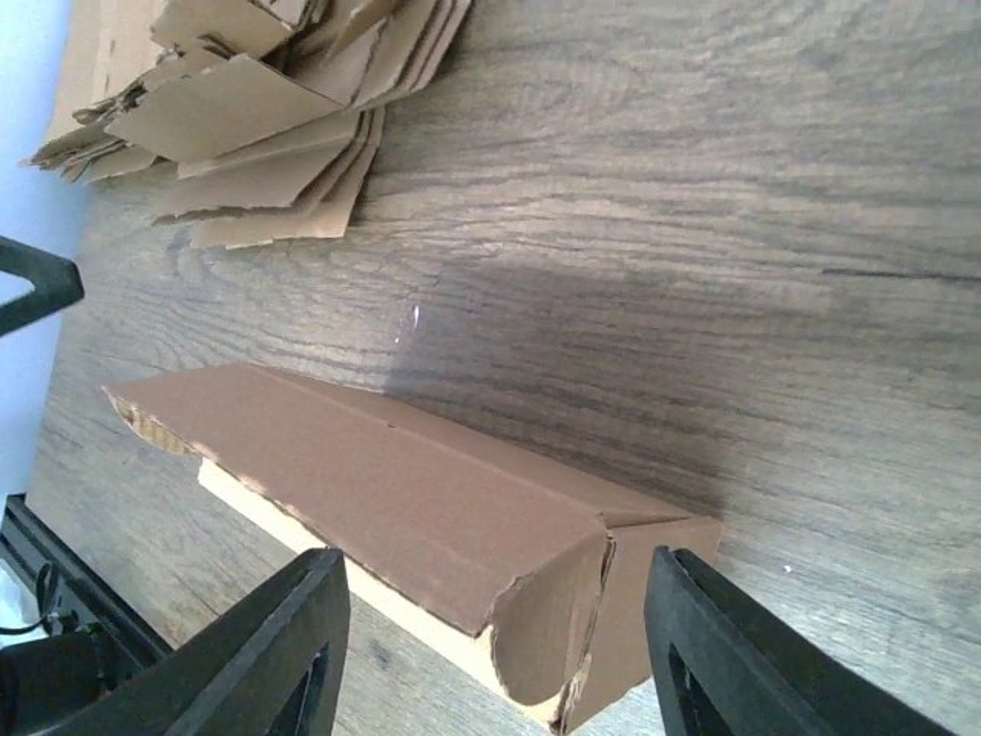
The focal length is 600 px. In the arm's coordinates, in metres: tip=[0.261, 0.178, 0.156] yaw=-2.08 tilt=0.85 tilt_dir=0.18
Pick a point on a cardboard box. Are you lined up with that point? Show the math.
Cardboard box: at (506, 555)
Spot straight below the gripper: (737, 525)
Error right in the image ~ -0.016 m
Error up in the image ~ 0.000 m
Image right, in the arm's axes = (cos(yaw), sin(yaw)) = (cos(-2.08), sin(-2.08)) = (-0.487, -0.873)
Image up, in the arm's axes = (-sin(yaw), cos(yaw)) = (0.873, -0.487)
Move = error right * image right + error up * image up = -0.016 * (-0.487, -0.873) + 0.000 * (0.873, -0.487) = (0.008, 0.014) m
Target = tip + move = (0.261, 0.178) + (0.008, 0.014) = (0.269, 0.192) m
Length of the move = sqrt(0.008**2 + 0.014**2) = 0.016 m
Lined up (within 0.02 m)? 0.016 < 0.02, so yes
